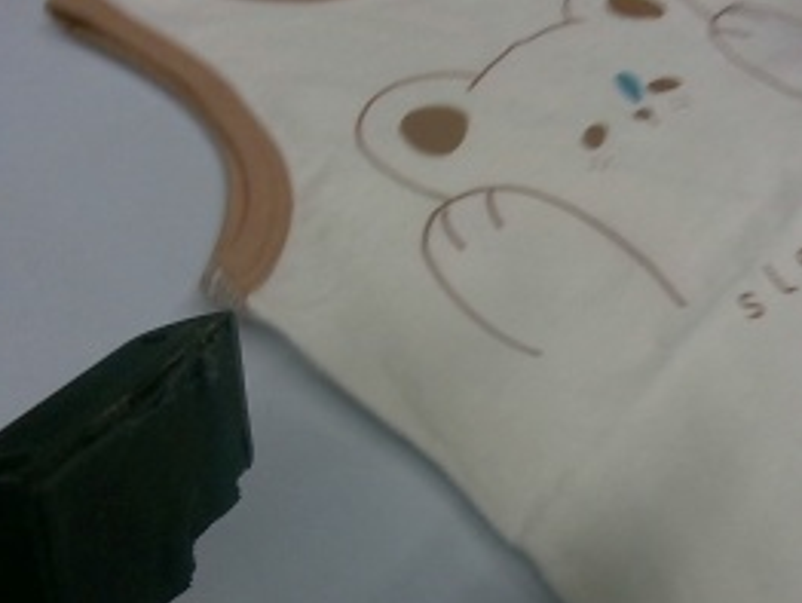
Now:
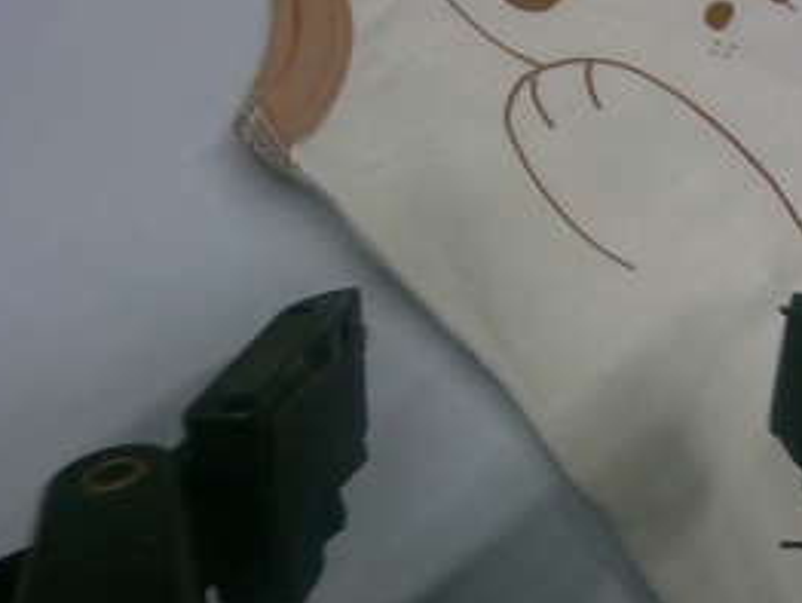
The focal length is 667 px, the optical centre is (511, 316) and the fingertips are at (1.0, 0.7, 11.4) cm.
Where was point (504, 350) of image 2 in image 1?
[435, 436]
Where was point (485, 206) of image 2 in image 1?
[411, 321]
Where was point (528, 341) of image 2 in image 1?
[455, 426]
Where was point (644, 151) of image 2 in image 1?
[540, 257]
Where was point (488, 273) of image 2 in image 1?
[418, 376]
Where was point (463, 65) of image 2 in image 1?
[385, 209]
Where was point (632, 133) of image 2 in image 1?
[529, 243]
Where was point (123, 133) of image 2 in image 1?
[110, 303]
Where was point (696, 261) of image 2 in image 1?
[591, 342]
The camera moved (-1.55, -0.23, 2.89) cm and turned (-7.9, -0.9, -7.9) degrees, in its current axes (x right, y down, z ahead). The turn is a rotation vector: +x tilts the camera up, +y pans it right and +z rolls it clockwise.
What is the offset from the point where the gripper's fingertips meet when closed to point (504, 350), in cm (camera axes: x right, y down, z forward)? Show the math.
In image 1: (435, 436)
Lens distortion: small
Corrected for the turn = (435, 436) rotated by (7.9, 0.9, 7.9) degrees = (437, 332)
Parallax in x = 437 - 504 = -67 px
Pixels from centre = 437 - 511 = -74 px
Depth = (focal length · move right - pixels from centre · move ahead) / parallax = (667 · (-1.55) - (-74) · 2.89) / (-67) = (-1033.85 - (-213.86)) / (-67) = -819.99 / (-67) = 12.2 cm
Right of the camera = (x - centre x) · depth / focal length = (504 - 511) · 12.2 / 667 = -0.1 cm
Down from the camera = (y - centre y) · depth / focal length = (350 - 316) · 12.2 / 667 = 0.6 cm
From the fingertips = (right, down, depth) - fingertips = (-0.1, 0.6, 12.2) - (1.0, 0.7, 11.4) = (-1.1, -0.1, 0.8) cm
Is that point where the fingertips would close? maybe
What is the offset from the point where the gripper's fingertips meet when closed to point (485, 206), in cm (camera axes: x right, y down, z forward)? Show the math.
In image 1: (411, 321)
Lens distortion: small
Corrected for the turn = (411, 321) rotated by (7.9, 0.9, 7.9) degrees = (427, 216)
Parallax in x = 427 - 485 = -58 px
Pixels from centre = 427 - 511 = -84 px
Depth = (focal length · move right - pixels from centre · move ahead) / parallax = (667 · (-1.55) - (-84) · 2.89) / (-58) = (-1033.85 - (-242.76)) / (-58) = -791.09 / (-58) = 13.6 cm
Right of the camera = (x - centre x) · depth / focal length = (485 - 511) · 13.6 / 667 = -0.5 cm
Down from the camera = (y - centre y) · depth / focal length = (206 - 316) · 13.6 / 667 = -2.2 cm
From the fingertips = (right, down, depth) - fingertips = (-0.5, -2.2, 13.6) - (1.0, 0.7, 11.4) = (-1.5, -2.9, 2.2) cm
Is that point where the fingertips would close? no
